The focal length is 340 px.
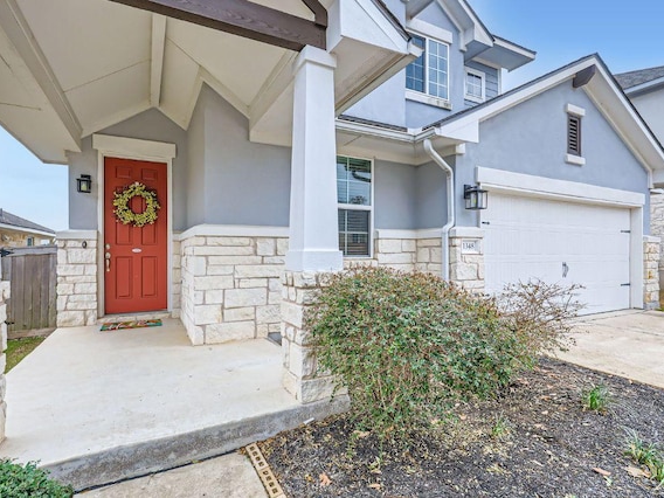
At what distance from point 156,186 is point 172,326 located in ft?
7.09

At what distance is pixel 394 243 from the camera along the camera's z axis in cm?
536

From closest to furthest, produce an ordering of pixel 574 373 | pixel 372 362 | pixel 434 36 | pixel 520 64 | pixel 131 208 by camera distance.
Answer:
pixel 372 362 < pixel 574 373 < pixel 131 208 < pixel 434 36 < pixel 520 64

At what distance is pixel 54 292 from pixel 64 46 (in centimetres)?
344

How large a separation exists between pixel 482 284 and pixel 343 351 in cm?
364

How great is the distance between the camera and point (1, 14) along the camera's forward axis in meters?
2.28

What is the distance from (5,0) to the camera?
7.49 ft

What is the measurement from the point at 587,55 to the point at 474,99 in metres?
2.00

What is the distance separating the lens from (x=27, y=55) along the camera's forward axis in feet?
8.95

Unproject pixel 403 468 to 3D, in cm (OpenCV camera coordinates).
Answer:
(42, 130, 206)

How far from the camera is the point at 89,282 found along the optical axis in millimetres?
4621

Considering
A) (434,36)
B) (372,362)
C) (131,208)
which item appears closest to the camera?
(372,362)

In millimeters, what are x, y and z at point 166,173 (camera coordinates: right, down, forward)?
(-2591, -1174, 5221)

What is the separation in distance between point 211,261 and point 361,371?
2482mm

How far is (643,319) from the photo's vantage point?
6.24m

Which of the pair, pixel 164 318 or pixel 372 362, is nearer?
pixel 372 362

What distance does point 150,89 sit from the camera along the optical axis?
4.40m

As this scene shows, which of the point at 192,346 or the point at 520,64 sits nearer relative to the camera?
the point at 192,346

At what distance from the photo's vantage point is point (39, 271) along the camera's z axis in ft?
15.8

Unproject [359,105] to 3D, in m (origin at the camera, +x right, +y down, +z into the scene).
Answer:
(0.40, -2.14, 5.14)

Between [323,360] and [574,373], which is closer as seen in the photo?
[323,360]

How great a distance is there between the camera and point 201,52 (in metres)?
3.52

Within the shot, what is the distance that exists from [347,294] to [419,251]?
130 inches
